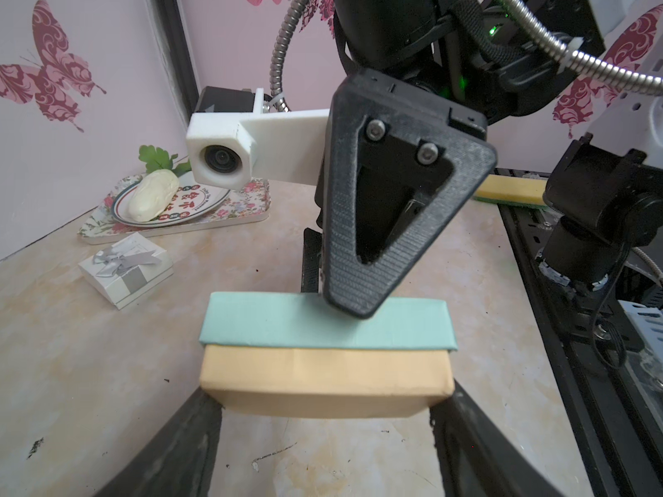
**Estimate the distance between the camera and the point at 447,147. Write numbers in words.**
four inches

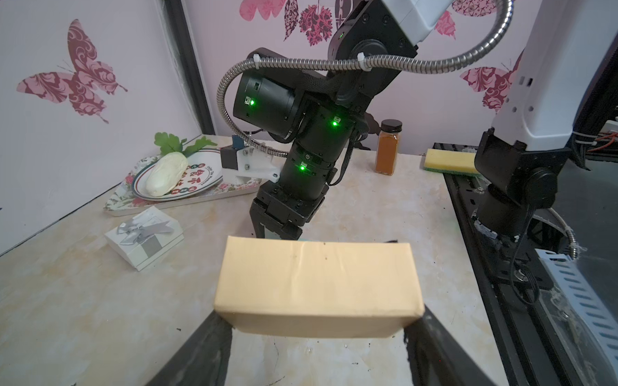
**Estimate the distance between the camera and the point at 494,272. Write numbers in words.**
twelve inches

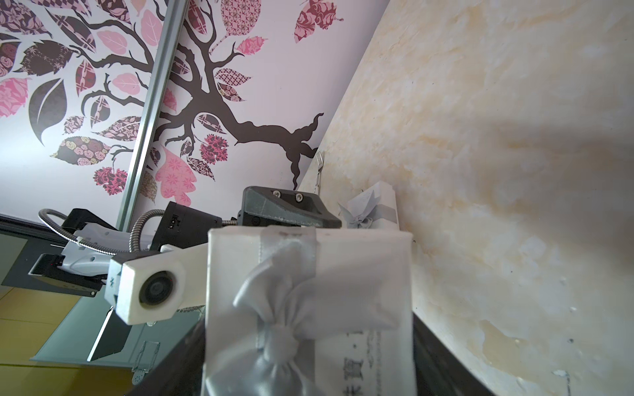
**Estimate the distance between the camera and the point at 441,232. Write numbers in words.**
ten inches

